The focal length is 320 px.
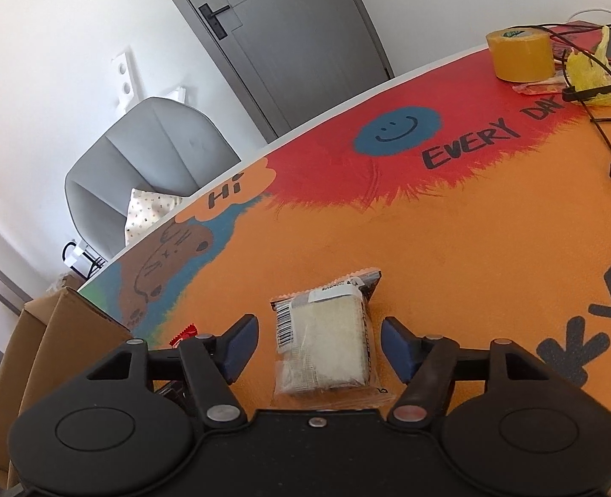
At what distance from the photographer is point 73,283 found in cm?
202.8

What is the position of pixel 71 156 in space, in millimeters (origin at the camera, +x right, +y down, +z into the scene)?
(-1488, -572, 1543)

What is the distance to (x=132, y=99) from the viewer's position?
138.4cm

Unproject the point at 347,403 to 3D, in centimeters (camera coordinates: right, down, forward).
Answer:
(1.8, 6.8, 12.6)

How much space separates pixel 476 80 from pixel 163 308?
0.424m

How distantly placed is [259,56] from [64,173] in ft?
4.717

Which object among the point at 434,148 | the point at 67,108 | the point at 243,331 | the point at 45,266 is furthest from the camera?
the point at 45,266

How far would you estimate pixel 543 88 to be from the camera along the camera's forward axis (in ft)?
0.749

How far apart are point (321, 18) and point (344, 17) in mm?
127

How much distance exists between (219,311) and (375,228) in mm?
138

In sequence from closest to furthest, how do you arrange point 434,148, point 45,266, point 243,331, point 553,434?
1. point 553,434
2. point 243,331
3. point 434,148
4. point 45,266

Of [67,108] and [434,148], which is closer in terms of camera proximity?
[434,148]

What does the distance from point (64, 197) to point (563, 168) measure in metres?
2.410

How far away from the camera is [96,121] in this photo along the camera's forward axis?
1.465 metres

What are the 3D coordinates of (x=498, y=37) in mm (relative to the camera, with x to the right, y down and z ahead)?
(208, -230, 241)

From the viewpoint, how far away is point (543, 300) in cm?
13.1

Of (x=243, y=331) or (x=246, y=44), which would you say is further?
(x=246, y=44)

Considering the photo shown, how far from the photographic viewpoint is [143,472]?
0.037 meters

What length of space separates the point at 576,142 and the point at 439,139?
0.416 feet

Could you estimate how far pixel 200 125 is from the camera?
29.82 inches

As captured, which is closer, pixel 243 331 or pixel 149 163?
pixel 243 331

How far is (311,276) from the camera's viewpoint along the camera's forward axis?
0.224 meters

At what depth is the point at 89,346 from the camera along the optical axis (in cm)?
19.2
